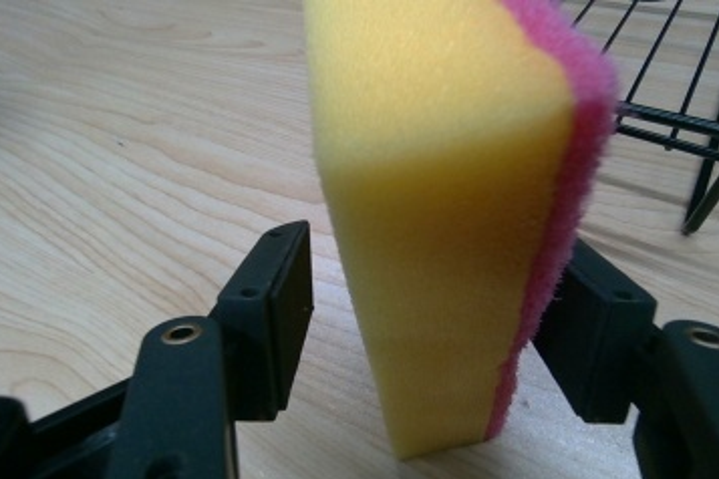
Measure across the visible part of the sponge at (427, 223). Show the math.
Actual size: about 2.8 cm
Endpoints: (334, 230), (579, 213)
Apparent size = sqrt((579 - 334)^2 + (230 - 213)^2) = 246 px
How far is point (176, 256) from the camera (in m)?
0.180
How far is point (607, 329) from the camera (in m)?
0.072
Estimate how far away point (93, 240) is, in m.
0.192
